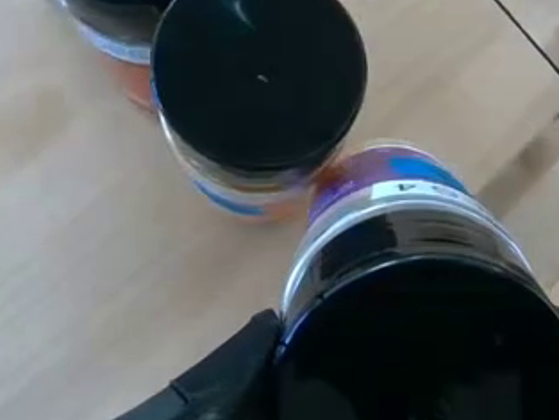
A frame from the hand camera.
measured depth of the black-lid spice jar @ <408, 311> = 3.1 inches
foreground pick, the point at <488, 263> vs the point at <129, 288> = the point at <488, 263>
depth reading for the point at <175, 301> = 8.9 inches
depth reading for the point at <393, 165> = 4.9 inches
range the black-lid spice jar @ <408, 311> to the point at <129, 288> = 6.4 inches
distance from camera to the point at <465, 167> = 9.3 inches
